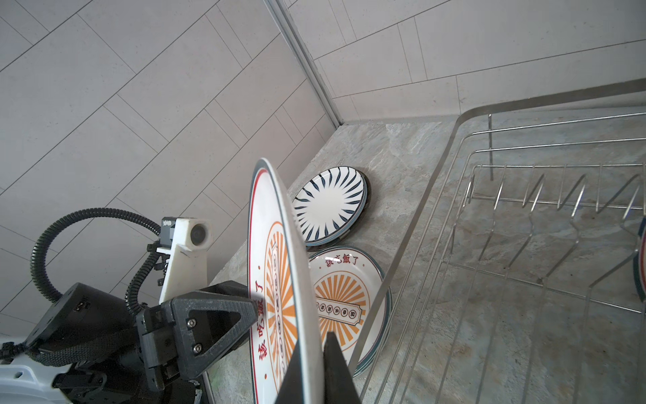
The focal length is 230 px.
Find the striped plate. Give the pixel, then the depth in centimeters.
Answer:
(328, 204), 51.3 centimeters

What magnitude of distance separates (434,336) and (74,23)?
81.1 cm

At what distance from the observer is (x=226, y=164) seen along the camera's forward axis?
660mm

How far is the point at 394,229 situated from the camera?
0.41m

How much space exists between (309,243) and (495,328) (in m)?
0.31

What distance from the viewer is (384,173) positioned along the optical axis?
0.51 m

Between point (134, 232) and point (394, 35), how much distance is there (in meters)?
0.75

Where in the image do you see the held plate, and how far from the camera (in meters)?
[276,279], 0.154 meters

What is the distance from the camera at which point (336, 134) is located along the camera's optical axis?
748 mm

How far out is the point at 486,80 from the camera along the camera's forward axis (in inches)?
17.03

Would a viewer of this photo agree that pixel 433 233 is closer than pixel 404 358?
No

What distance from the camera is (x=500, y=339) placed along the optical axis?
0.25 meters

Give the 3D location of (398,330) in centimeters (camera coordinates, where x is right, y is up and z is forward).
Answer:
(12.2, -14.6, 31.5)

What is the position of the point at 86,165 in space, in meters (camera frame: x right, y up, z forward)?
(-0.495, 0.109, 0.500)

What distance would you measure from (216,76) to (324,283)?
0.56m

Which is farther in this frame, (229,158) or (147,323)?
(229,158)

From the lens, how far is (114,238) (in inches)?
22.02

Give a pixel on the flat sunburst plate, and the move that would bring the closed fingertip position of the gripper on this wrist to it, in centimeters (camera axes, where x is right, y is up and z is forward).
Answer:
[344,297], offset (5.6, -7.2, 27.5)

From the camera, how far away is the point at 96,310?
0.22m

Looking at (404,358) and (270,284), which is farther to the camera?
(404,358)
